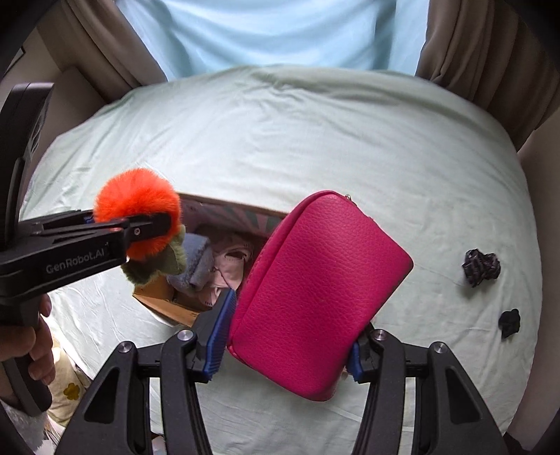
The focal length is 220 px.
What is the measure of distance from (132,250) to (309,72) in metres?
0.599

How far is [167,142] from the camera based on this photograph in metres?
0.490

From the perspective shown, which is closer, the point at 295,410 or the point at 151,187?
the point at 151,187

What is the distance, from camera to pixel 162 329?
324 mm

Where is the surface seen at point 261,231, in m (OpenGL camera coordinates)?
(-0.028, 0.012, -0.323)

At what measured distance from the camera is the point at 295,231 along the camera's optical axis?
96 mm

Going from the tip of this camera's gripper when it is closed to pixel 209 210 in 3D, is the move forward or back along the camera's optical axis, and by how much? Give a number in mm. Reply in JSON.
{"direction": "forward", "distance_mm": 180}

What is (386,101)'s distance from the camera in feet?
1.368

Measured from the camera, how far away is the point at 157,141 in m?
0.502

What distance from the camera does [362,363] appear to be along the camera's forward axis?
0.068 meters

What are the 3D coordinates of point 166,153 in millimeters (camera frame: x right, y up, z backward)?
(-297, 224, -472)

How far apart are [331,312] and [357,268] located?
21mm

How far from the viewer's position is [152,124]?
54.6 centimetres

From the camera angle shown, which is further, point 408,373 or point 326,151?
point 326,151

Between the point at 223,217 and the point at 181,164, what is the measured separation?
9.47 inches

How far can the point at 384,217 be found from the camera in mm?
341

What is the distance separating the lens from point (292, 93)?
1.542 ft

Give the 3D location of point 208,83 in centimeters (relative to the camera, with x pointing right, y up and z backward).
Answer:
(-24.8, 54.0, -56.7)

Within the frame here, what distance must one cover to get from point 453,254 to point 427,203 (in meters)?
0.109

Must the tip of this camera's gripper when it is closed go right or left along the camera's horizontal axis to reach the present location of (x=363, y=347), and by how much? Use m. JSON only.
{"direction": "right", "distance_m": 0.033}

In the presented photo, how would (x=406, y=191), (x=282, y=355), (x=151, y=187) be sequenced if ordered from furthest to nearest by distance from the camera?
1. (x=406, y=191)
2. (x=151, y=187)
3. (x=282, y=355)

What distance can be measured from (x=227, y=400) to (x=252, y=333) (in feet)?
0.955

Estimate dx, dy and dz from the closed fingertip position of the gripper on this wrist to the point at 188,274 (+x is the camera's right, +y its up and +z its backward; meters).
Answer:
(-0.128, -0.012, -0.146)

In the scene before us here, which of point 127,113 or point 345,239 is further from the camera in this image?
point 127,113

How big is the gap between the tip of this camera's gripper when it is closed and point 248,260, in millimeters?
213

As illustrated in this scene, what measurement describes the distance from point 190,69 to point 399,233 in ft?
3.819

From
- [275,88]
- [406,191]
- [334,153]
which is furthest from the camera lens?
[275,88]
